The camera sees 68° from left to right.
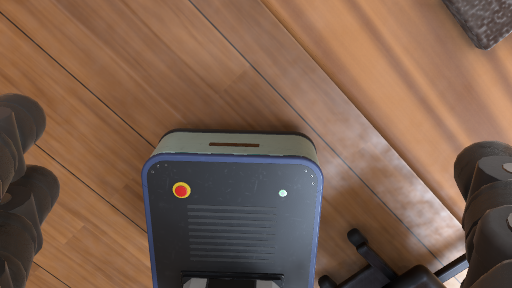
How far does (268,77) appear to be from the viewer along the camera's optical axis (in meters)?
1.163

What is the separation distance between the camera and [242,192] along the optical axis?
3.349ft

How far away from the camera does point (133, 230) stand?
1390 mm

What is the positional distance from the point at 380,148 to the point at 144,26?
2.698 feet

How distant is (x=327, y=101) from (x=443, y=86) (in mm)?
775

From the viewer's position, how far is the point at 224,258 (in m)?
1.105

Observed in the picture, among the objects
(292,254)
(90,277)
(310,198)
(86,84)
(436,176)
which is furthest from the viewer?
(90,277)

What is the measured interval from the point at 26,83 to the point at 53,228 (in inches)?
21.18

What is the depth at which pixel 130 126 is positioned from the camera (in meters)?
1.235

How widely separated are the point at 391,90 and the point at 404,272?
1114 millimetres

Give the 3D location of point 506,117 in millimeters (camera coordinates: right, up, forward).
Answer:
(279, 30, 426)

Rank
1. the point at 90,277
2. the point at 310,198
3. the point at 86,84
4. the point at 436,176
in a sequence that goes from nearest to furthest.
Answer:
the point at 436,176
the point at 310,198
the point at 86,84
the point at 90,277

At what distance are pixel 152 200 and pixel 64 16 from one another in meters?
0.595

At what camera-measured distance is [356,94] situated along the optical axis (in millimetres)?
421

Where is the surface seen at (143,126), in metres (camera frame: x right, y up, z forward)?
(-0.363, 0.056, 1.234)

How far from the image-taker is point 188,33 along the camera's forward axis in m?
1.119

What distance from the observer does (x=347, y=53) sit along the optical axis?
40.4 centimetres

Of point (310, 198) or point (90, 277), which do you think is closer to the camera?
point (310, 198)

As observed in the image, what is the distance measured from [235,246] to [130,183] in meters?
0.464

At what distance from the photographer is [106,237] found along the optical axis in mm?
1404

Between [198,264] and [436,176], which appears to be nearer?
[436,176]

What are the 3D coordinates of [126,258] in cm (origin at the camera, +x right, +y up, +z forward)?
(-48.7, -43.1, 143.9)

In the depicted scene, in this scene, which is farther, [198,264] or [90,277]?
[90,277]
